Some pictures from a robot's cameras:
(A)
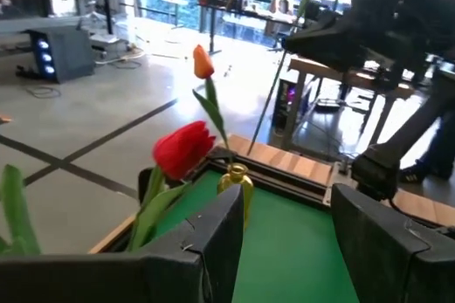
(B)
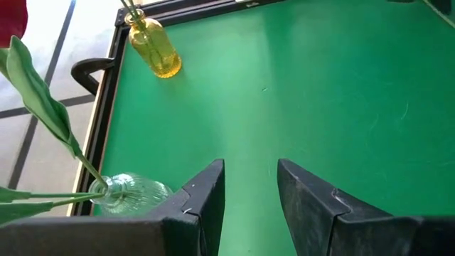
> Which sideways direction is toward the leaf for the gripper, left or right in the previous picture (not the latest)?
Left.
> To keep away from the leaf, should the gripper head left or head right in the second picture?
Right.
